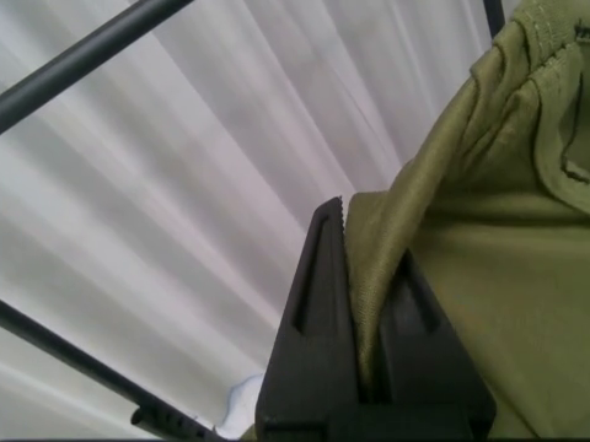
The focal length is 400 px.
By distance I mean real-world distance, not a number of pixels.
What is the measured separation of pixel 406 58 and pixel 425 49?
7.5 cm

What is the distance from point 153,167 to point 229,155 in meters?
0.190

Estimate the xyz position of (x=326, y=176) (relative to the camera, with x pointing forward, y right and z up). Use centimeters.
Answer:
(119.6, 9.5, 13.4)

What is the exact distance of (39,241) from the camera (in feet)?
3.219

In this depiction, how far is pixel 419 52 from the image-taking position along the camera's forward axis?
116.7 cm

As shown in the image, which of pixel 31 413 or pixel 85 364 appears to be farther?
pixel 31 413

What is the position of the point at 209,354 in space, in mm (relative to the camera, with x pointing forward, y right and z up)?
(1325, -280, -440)

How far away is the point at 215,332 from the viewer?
1274mm

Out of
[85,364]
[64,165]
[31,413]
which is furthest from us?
[31,413]

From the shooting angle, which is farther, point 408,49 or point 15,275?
point 408,49

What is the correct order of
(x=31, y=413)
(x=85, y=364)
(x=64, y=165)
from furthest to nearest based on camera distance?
1. (x=31, y=413)
2. (x=64, y=165)
3. (x=85, y=364)

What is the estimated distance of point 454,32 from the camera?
1.181 metres

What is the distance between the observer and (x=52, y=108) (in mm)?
865

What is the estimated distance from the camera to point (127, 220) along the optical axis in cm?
103.2

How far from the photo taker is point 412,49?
115.4 cm

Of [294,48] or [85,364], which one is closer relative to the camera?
[85,364]

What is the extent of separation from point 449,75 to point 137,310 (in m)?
1.195

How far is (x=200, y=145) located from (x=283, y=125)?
0.227 m

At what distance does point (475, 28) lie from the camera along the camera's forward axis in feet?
3.890

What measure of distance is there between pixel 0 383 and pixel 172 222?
1.995ft

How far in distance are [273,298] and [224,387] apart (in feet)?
1.277

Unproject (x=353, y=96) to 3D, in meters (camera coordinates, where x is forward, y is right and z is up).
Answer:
(1.114, 0.165, 0.350)

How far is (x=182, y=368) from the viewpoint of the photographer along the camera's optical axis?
4.148ft
